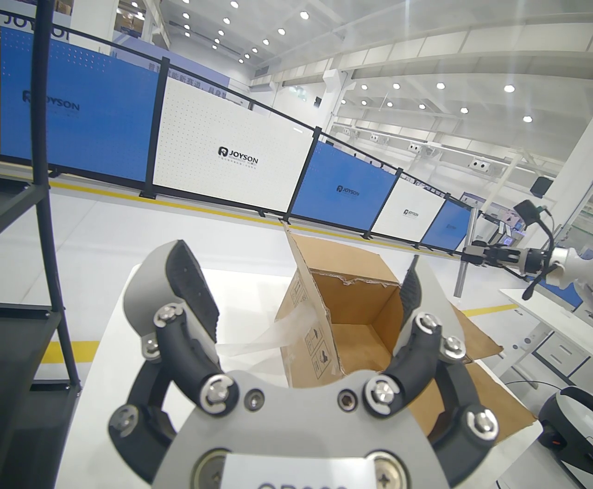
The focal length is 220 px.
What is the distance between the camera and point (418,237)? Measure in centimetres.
Around 427.1 cm
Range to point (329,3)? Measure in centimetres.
Around 503.8 cm
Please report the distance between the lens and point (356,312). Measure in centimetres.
Around 59.9 cm
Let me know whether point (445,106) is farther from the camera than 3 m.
Yep
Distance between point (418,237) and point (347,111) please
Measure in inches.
Around 237.4 in
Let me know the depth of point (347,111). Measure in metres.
Around 7.968 m
